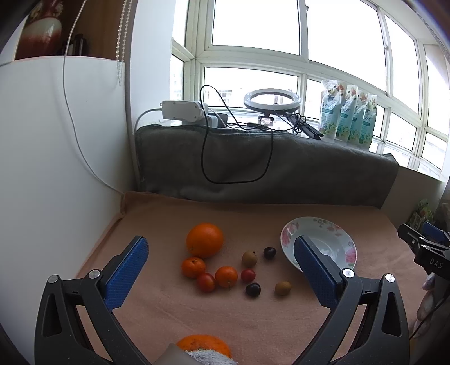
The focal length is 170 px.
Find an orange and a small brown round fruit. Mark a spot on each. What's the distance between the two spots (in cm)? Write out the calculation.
Orange: pixel (205, 238), depth ≈ 29.1 cm
Small brown round fruit: pixel (249, 257), depth ≈ 28.8 cm
Gap in the image plane ≈ 8.6 cm
Depth gap = 29.1 − 28.8 = 0.3 cm
Total distance = √(gap in the image plane² + depth gap²) = √(8.6² + 0.3²) = 8.6 cm
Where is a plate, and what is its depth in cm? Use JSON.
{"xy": [330, 238], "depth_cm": 32.7}
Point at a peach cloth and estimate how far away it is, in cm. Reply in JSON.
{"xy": [164, 308], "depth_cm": 20.5}
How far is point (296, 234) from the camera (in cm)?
34.5
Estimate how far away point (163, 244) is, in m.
0.33
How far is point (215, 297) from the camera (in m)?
0.23
